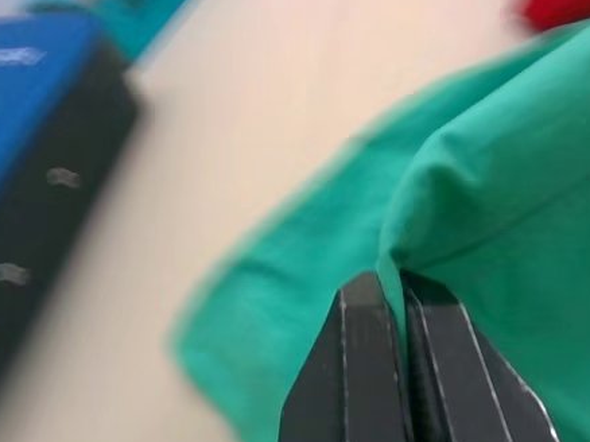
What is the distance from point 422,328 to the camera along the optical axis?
0.070 m

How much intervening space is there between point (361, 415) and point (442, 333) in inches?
0.66

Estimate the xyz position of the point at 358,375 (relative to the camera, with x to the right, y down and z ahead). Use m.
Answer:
(0.008, 0.019, 0.064)

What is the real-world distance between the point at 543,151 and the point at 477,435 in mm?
52

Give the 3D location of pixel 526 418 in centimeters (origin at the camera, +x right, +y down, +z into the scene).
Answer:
(2.6, 2.3, 5.8)

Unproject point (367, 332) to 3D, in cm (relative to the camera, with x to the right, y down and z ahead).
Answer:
(1.0, 1.5, 7.0)

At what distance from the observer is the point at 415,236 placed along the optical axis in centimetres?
8.5

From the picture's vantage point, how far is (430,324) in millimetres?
70

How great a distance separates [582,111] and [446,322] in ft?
0.148

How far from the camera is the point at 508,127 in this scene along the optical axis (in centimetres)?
8.7

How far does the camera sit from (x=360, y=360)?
0.066 m

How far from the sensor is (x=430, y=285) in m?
0.079

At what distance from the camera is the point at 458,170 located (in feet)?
0.280

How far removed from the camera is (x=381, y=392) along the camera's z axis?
0.203 feet

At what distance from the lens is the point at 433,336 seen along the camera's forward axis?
0.068 metres
